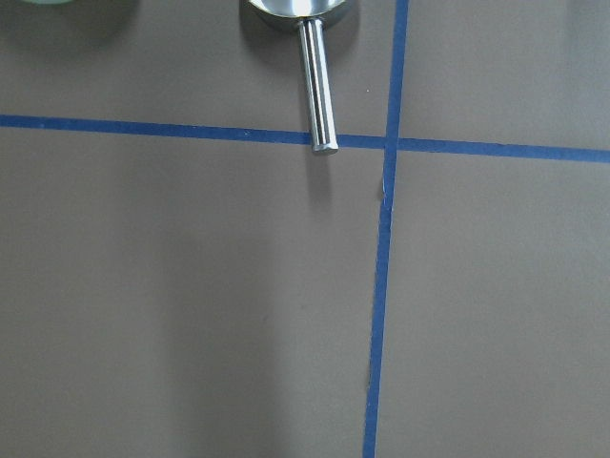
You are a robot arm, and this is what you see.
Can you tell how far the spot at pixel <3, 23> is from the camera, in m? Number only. 0.360
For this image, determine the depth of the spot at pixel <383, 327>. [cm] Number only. 36.0
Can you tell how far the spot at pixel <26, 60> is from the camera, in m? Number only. 0.360
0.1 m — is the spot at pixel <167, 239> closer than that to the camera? no
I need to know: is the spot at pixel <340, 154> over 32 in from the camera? no
